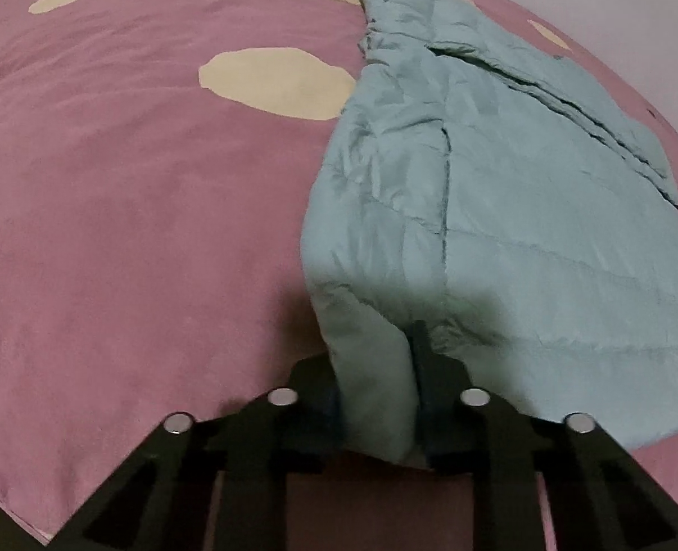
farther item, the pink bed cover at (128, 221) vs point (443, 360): the pink bed cover at (128, 221)
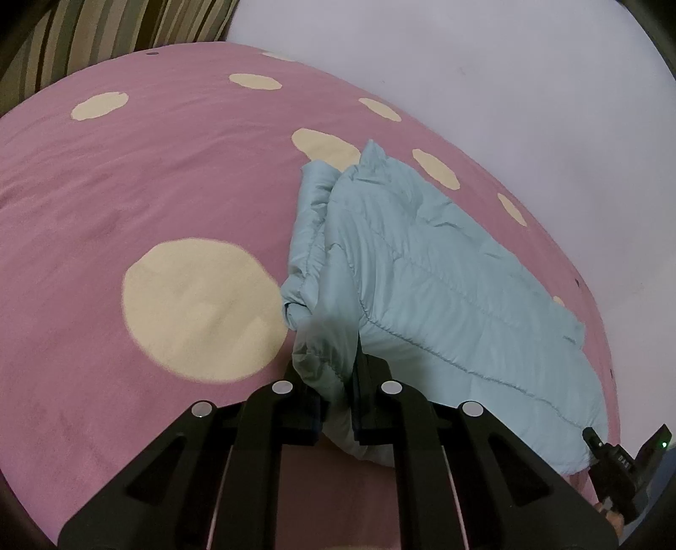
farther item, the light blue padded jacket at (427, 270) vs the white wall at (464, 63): the white wall
